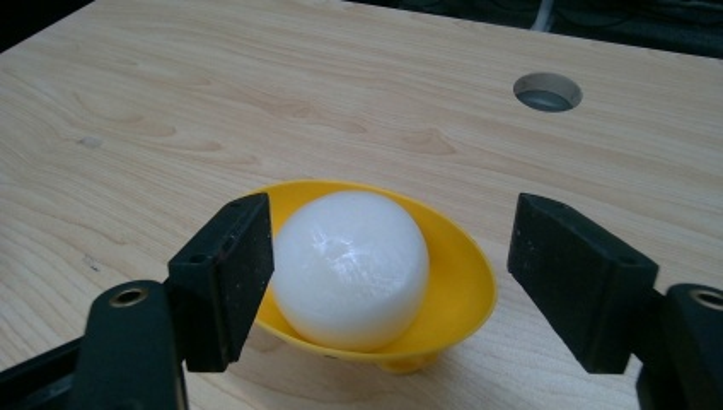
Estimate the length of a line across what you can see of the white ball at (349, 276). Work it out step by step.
Real size ≈ 6.5 cm
Endpoints: (344, 349), (356, 191)
Apparent size = √((356 - 344)² + (349 - 191)²) = 158 px
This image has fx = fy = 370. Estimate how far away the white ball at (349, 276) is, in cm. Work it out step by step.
Depth = focal length × real size / apparent size = 370 × 6.5 / 158 = 15.2 cm
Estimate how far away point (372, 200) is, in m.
0.160
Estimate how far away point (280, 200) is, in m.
0.182
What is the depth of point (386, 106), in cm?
29.6
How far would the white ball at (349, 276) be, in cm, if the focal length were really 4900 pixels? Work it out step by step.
Depth = focal length × real size / apparent size = 4900 × 6.5 / 158 = 201.6 cm
